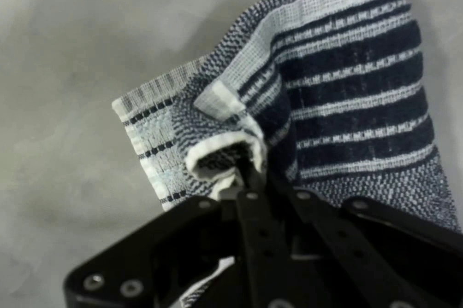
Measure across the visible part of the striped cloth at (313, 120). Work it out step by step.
Actual span ~ 17.4 cm
Edge pixels: (139, 156), (426, 97)
Span in pixels = sqrt((426 - 139)**2 + (156 - 97)**2) = 293 px
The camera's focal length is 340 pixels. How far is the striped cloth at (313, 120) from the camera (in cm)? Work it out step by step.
Distance from the camera = focal length * actual span / span in pixels = 340 * 17.4 / 293 = 20.2 cm
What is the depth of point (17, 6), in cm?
23.6
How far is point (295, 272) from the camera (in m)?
0.08
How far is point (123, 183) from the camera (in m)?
0.26
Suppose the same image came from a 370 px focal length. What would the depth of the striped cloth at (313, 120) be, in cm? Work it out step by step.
Distance from the camera = focal length * actual span / span in pixels = 370 * 17.4 / 293 = 22.0 cm
